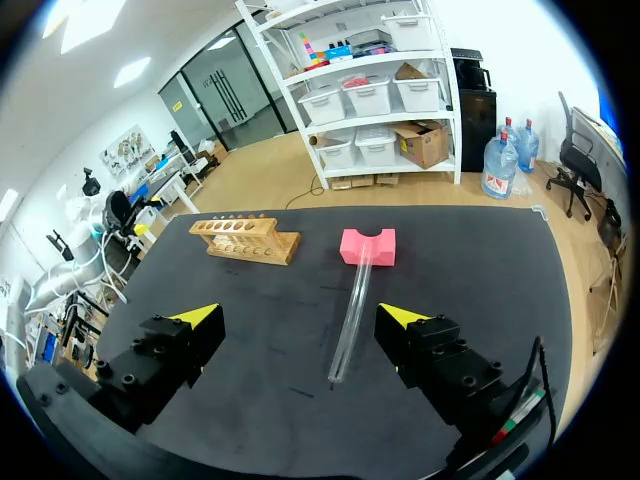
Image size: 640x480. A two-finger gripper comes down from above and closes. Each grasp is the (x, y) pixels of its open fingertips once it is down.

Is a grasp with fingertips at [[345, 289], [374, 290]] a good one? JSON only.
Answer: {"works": true}

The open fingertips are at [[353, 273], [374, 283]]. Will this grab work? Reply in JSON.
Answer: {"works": true}

